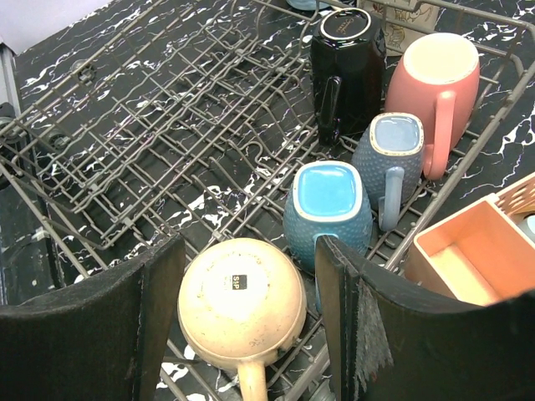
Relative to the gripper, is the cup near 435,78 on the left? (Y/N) N.
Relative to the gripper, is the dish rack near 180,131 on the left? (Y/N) Y.
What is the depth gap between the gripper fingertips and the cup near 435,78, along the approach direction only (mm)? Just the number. 163
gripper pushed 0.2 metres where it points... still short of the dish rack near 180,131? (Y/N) Y.
